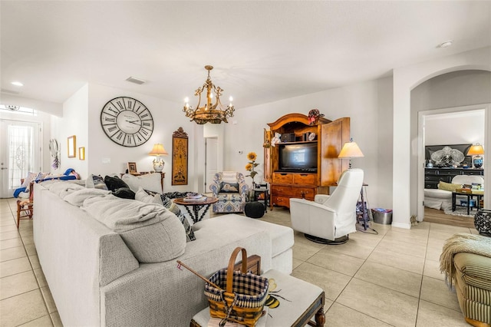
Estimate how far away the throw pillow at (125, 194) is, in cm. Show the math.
Opposite edges: (112, 192), (135, 195)
Physical size: about 23.1 cm
Apparent size = sqrt((135 - 112)^2 + (195 - 192)^2) = 23 px
Focal length: about 220 px
Distance = focal length * physical size / apparent size = 220 * 23.1 / 23 = 221.0 cm
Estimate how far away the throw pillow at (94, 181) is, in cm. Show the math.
Opposite edges: (85, 185), (107, 188)
Physical size: about 27.9 cm
Apparent size = sqrt((107 - 85)^2 + (188 - 185)^2) = 22 px
Distance = focal length * physical size / apparent size = 220 * 27.9 / 22 = 279.0 cm
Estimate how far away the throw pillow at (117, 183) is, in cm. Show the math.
Opposite edges: (104, 183), (126, 183)
Physical size: about 28.3 cm
Apparent size = 126 - 104 = 22 px
Distance = focal length * physical size / apparent size = 220 * 28.3 / 22 = 283.0 cm
